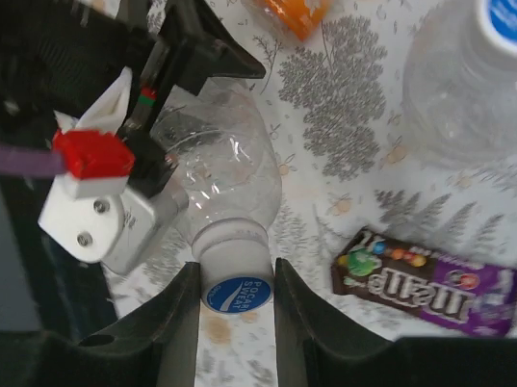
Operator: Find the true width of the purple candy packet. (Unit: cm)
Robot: 5.2
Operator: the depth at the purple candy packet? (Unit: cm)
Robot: 27.4
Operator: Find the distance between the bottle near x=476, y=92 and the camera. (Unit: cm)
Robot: 12.5
